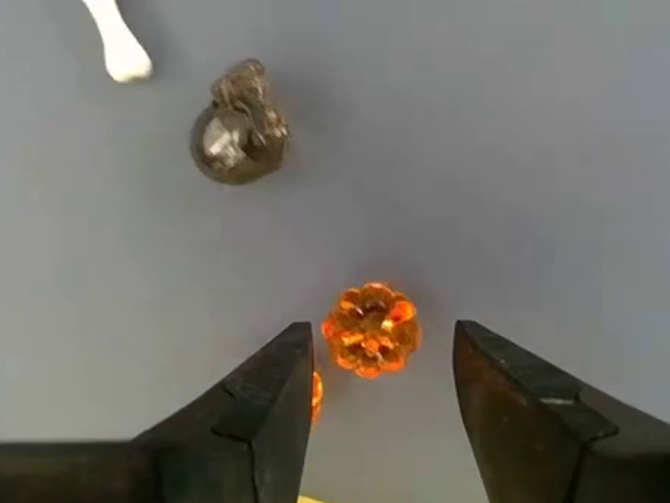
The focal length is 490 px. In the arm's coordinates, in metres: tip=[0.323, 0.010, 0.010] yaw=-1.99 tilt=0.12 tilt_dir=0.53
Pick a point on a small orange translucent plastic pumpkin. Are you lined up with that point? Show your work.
Small orange translucent plastic pumpkin: pixel (370, 329)
Spot straight below the gripper: (384, 339)
Error right in the picture ~ -0.004 m
Error up in the picture ~ 0.002 m
Picture right, in the arm's axes = (cos(yaw), sin(yaw)) = (cos(-1.99), sin(-1.99)) = (-0.407, -0.913)
Picture up, in the arm's axes = (-sin(yaw), cos(yaw)) = (0.913, -0.407)
Move = error right * picture right + error up * picture up = -0.004 * (-0.407, -0.913) + 0.002 * (0.913, -0.407) = (0.003, 0.003) m
Target = tip + move = (0.323, 0.010) + (0.003, 0.003) = (0.326, 0.013) m
Distance to move = sqrt(0.003**2 + 0.003**2) = 0.004 m
Lined up (within 0.02 m)? 0.004 < 0.02, so yes
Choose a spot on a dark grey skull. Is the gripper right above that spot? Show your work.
Dark grey skull: pixel (238, 141)
Spot straight below the gripper: (384, 339)
Error right in the picture ~ -0.031 m
Error up in the picture ~ 0.045 m
Picture right, in the arm's axes = (cos(yaw), sin(yaw)) = (cos(-1.99), sin(-1.99)) = (-0.407, -0.913)
Picture up, in the arm's axes = (-sin(yaw), cos(yaw)) = (0.913, -0.407)
Move = error right * picture right + error up * picture up = -0.031 * (-0.407, -0.913) + 0.045 * (0.913, -0.407) = (0.054, 0.010) m
Target = tip + move = (0.323, 0.010) + (0.054, 0.010) = (0.377, 0.020) m
Distance to move = sqrt(0.054**2 + 0.010**2) = 0.055 m
Lined up (within 0.02 m)? 0.055 >= 0.02, so no
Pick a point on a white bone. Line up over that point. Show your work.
White bone: pixel (118, 39)
Spot straight below the gripper: (384, 339)
Error right in the picture ~ -0.059 m
Error up in the picture ~ 0.066 m
Picture right, in the arm's axes = (cos(yaw), sin(yaw)) = (cos(-1.99), sin(-1.99)) = (-0.407, -0.913)
Picture up, in the arm's axes = (-sin(yaw), cos(yaw)) = (0.913, -0.407)
Move = error right * picture right + error up * picture up = -0.059 * (-0.407, -0.913) + 0.066 * (0.913, -0.407) = (0.084, 0.027) m
Target = tip + move = (0.323, 0.010) + (0.084, 0.027) = (0.407, 0.037) m
Distance to move = sqrt(0.084**2 + 0.027**2) = 0.088 m
Lined up before the move (within 0.02 m)? 0.088 >= 0.02, so no
